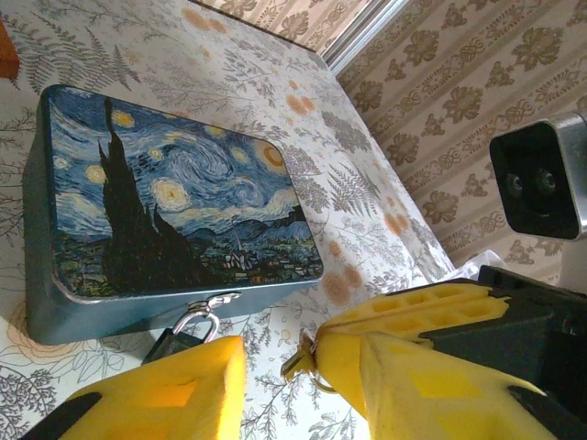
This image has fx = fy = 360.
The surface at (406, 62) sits 0.710 m from the camera.
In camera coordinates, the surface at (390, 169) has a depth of 0.682 m.
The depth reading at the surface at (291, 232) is 0.264 m.
